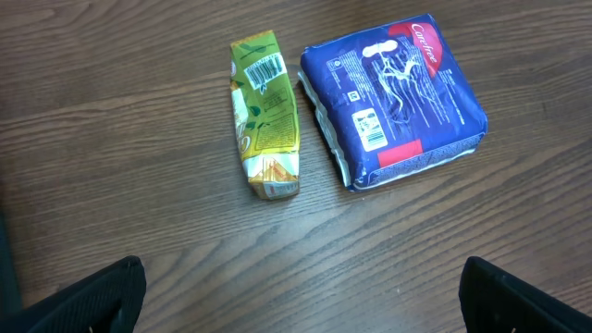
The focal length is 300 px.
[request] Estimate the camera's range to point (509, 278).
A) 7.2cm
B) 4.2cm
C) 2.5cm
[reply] A
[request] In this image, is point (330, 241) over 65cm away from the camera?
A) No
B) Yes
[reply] A
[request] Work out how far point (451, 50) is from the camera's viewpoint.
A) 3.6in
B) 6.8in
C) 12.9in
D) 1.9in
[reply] C
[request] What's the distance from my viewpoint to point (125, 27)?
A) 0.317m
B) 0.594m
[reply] A
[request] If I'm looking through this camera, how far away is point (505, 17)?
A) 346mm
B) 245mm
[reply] A
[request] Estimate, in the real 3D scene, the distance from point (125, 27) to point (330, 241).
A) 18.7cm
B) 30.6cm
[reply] B
